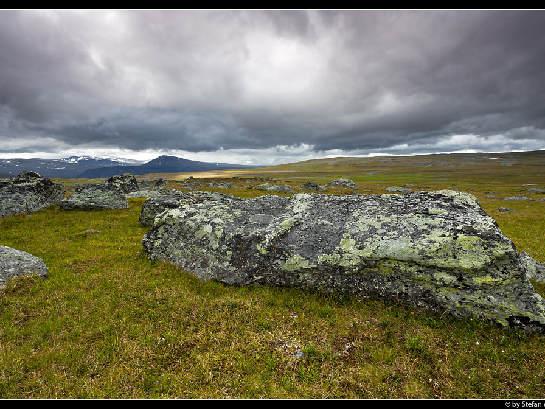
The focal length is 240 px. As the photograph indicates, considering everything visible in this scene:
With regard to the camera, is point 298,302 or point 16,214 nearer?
point 298,302

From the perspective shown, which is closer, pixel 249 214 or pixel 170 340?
pixel 170 340

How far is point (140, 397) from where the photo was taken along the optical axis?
15.2 feet

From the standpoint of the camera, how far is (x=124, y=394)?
466 centimetres

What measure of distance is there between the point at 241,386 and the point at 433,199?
358 inches

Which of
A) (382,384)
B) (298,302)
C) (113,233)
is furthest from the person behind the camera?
(113,233)

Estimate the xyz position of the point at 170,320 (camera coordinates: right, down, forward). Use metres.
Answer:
(-2.89, 3.30, 6.68)

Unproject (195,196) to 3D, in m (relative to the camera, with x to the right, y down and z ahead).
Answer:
(-7.62, -0.71, 23.34)

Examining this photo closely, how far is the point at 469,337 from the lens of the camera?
20.2ft

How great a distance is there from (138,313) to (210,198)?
17506mm

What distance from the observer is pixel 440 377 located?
507 cm

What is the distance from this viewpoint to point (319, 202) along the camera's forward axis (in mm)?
10826

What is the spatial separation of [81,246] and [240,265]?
980 centimetres

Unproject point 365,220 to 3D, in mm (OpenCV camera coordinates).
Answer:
(3544, 607, 8953)

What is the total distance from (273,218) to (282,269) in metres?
2.62

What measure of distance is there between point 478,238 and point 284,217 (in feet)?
21.2

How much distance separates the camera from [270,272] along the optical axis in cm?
853

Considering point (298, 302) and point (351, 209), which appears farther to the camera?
point (351, 209)

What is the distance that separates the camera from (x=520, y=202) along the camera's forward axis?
159ft

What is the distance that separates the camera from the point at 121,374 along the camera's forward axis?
4.96 meters

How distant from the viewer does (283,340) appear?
19.9 feet

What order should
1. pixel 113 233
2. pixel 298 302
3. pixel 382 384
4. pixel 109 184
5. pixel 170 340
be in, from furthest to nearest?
pixel 109 184 > pixel 113 233 > pixel 298 302 > pixel 170 340 > pixel 382 384

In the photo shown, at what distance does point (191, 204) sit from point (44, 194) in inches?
802
